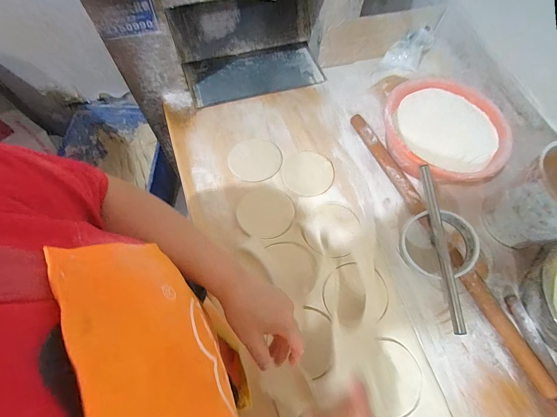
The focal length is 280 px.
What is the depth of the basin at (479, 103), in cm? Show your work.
Edges: (384, 132), (511, 132)
Actual span: about 29.0 cm
Span in the image = 511 - 384 = 127 px
Distance from the camera = focal length * actual span / span in the image = 280 * 29.0 / 127 = 63.9 cm
